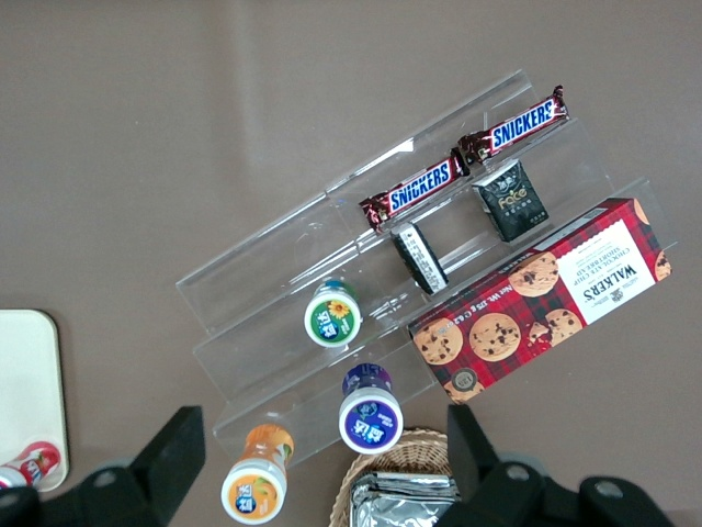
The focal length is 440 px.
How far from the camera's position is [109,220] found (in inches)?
22.11

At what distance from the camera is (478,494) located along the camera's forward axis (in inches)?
3.76

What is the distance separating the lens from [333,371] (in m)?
0.558

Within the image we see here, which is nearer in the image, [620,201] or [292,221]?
[620,201]

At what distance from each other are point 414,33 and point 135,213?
418mm

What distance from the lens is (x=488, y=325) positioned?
406 millimetres

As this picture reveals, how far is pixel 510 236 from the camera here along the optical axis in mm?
464

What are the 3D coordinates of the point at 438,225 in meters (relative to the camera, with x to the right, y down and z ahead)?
(0.106, -0.046, 0.573)

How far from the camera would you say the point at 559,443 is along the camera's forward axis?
61.2 centimetres

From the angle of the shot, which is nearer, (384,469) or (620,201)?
(620,201)

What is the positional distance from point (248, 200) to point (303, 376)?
233 millimetres

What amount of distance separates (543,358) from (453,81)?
1.249ft

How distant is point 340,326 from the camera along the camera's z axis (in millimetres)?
394

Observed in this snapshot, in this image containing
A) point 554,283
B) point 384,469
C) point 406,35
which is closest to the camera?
point 554,283

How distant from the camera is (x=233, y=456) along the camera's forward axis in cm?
51.3

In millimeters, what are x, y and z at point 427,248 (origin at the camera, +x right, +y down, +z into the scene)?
(71, -12, 448)

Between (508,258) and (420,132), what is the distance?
19.5 centimetres

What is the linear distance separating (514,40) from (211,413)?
63.5 cm

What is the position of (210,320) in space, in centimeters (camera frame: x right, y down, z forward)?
(-19.6, 7.9, 57.8)

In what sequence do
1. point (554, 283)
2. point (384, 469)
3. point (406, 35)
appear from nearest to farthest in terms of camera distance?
point (554, 283), point (406, 35), point (384, 469)

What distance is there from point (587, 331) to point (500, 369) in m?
0.244

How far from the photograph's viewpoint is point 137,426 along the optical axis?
0.603 metres

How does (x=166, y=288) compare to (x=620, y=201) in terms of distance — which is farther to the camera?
(x=166, y=288)
